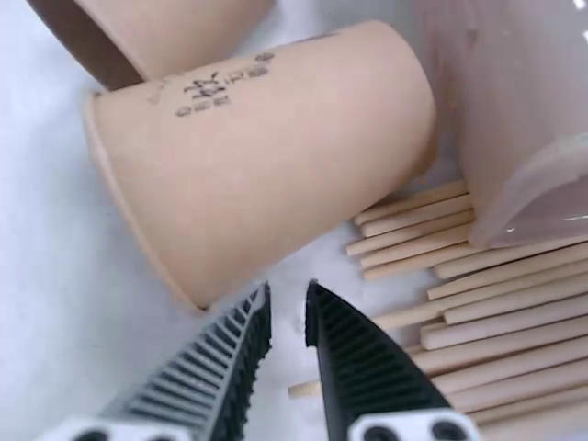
Input: Is the surface at column 350, row 335 nearer the camera than the surface at column 80, row 264 is? Return a boolean.
Output: True
Input: I wonder if the surface at column 39, row 163 is further away from the camera than the surface at column 236, row 281. Return a boolean.
Output: True
Input: How far from the camera would you say the surface at column 412, row 224 is? Answer in inches. A rough figure will do.
Output: 7
